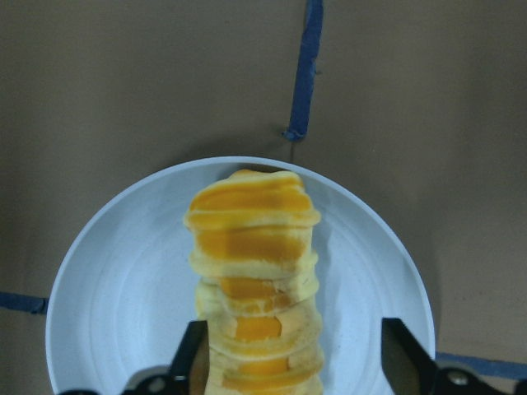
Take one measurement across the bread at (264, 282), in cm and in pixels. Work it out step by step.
True size ≈ 5.9 cm
Endpoints: (198, 284), (318, 281)
Apparent size = √((318 − 198)² + (284 − 281)²) = 120 px
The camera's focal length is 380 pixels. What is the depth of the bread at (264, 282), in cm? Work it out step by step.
Distance from the camera = focal length × true size ÷ apparent size = 380 × 5.9 ÷ 120 = 18.7 cm
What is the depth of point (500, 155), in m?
0.210
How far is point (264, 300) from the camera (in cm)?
17.2
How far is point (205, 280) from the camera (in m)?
0.180
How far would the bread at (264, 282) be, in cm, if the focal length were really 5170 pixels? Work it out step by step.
Distance from the camera = focal length × true size ÷ apparent size = 5170 × 5.9 ÷ 120 = 254.2 cm
